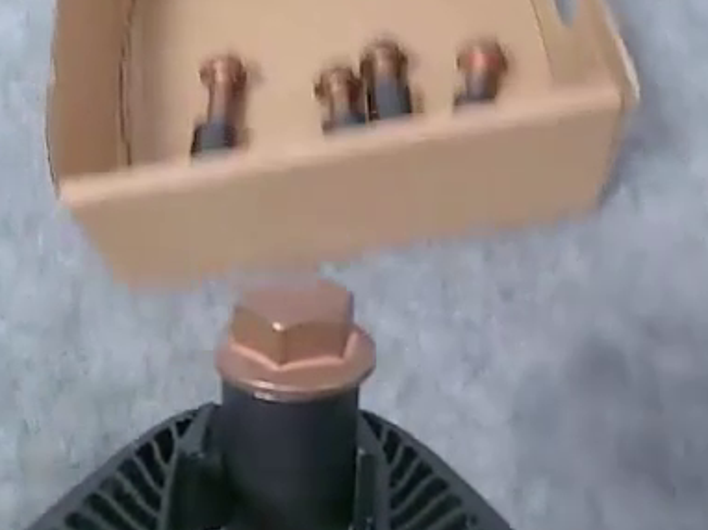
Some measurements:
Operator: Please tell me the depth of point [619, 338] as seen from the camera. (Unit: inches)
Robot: around 11.7in
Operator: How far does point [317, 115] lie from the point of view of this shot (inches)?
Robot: around 14.1in
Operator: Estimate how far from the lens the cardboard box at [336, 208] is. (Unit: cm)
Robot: around 29.3cm
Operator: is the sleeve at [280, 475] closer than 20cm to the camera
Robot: yes
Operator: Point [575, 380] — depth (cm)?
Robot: around 29.3cm
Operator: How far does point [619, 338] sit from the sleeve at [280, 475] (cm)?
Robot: around 22.1cm
